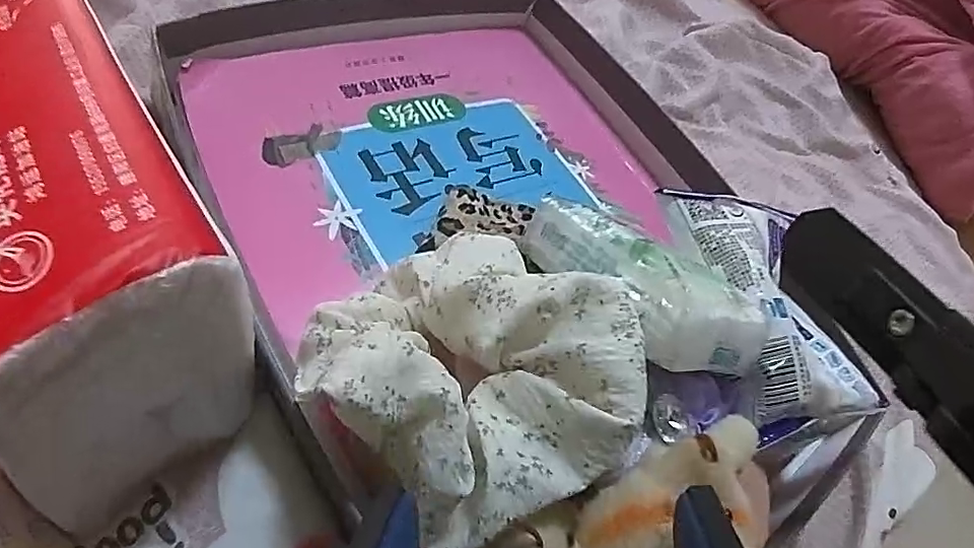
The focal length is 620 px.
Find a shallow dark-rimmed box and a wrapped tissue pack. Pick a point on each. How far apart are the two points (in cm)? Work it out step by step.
Shallow dark-rimmed box: at (357, 6), depth ≈ 27.2 cm
Wrapped tissue pack: at (662, 275), depth ≈ 18.4 cm
Offset across the image ≈ 19.7 cm
Depth offset = 27.2 - 18.4 = 8.8 cm
Straight-line distance = √(offset across the image² + depth offset²) = √(19.7² + 8.8²) = 21.6 cm
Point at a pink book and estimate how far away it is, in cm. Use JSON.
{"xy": [398, 103], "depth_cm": 27.6}
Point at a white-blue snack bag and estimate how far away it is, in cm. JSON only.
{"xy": [804, 356], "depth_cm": 20.9}
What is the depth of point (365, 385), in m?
0.14
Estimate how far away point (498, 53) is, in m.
0.33
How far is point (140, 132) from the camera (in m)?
0.13
